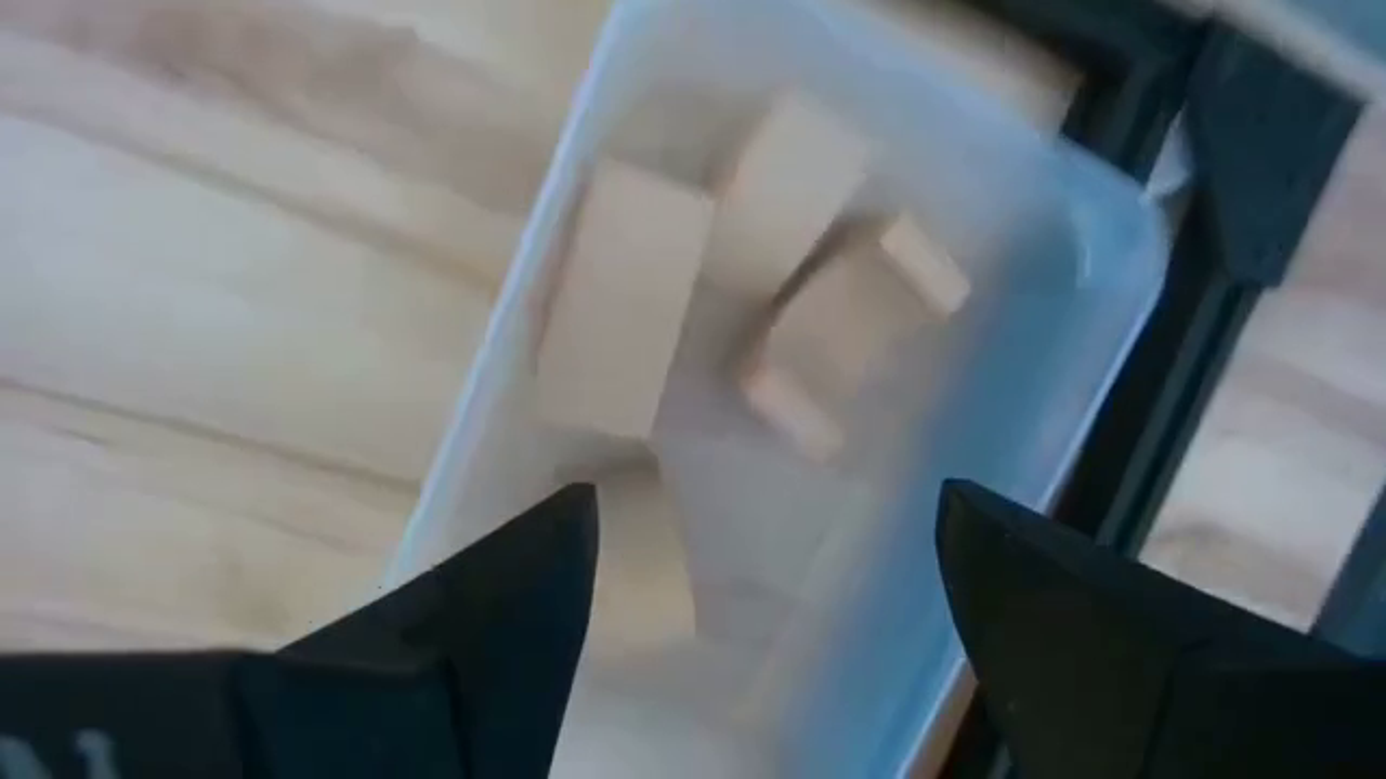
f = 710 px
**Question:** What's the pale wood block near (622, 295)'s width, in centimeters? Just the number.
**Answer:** 2.9

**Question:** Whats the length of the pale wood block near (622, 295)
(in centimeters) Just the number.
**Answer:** 5.8

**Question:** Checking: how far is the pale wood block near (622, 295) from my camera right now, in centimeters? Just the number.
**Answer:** 15.8

